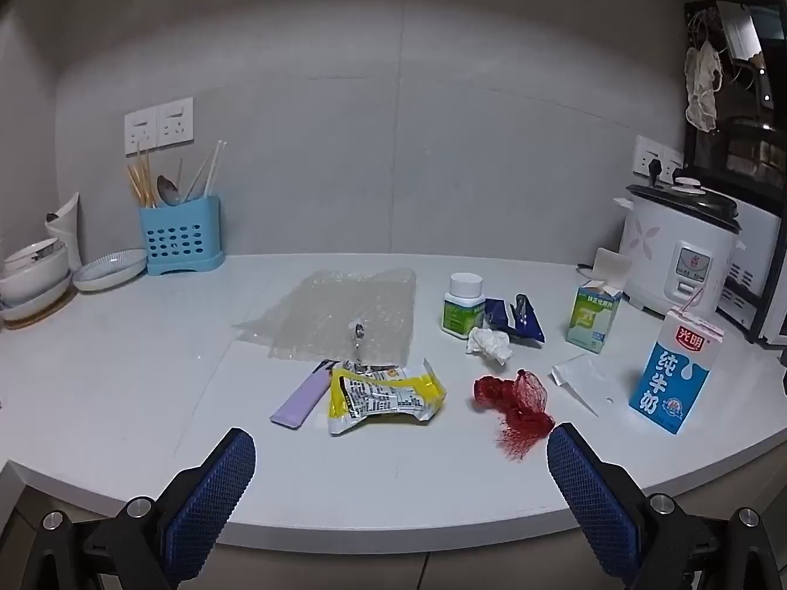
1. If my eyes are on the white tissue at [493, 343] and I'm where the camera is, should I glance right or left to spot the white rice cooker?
Right.
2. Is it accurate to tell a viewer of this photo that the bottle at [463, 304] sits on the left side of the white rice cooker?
Yes.
